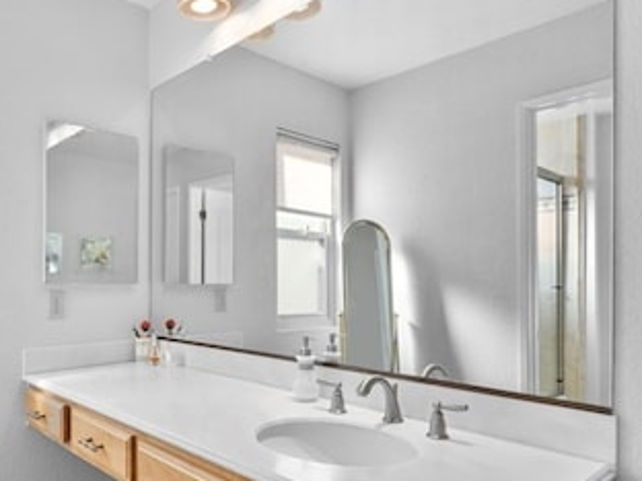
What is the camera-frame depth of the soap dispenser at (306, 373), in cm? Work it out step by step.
Opposite edges: (306, 335), (306, 402)
Real span parallel to the image plane: about 21.2 cm
Span in pixels = 402 - 335 = 67 px
Focal length: about 550 px
Depth = focal length * real span / span in pixels = 550 * 21.2 / 67 = 174.0 cm
